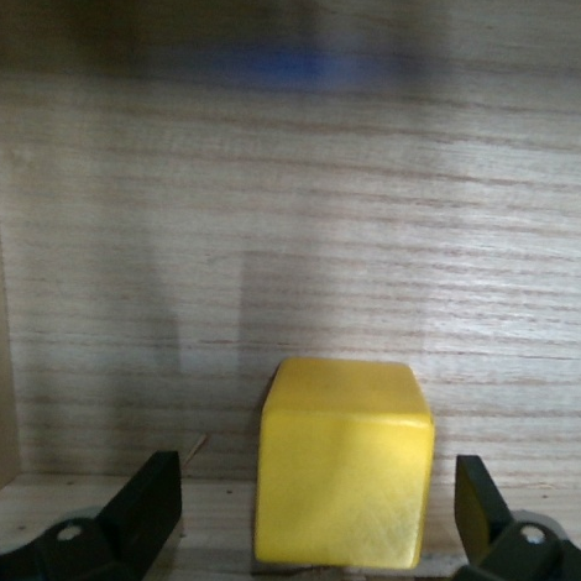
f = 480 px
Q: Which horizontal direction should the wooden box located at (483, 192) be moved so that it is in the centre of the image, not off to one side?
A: Left.
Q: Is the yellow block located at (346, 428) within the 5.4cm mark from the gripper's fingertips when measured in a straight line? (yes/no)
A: Yes.
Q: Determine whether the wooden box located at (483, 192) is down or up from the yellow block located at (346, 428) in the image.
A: Up.
